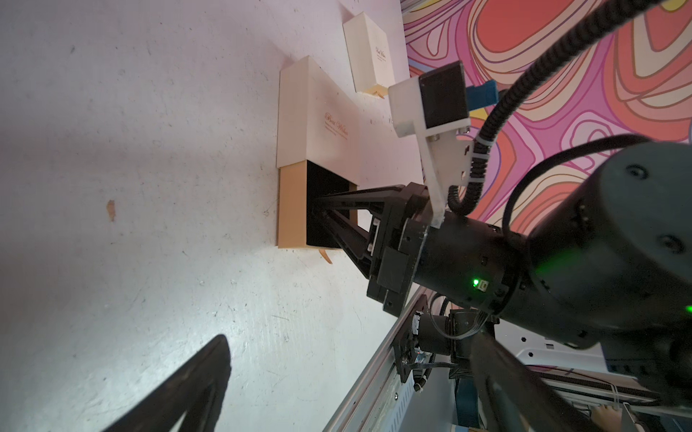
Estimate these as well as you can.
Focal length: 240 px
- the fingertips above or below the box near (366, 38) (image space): below
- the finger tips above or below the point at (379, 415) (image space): above
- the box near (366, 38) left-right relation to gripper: right
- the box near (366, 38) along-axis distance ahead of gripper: 0.348 metres
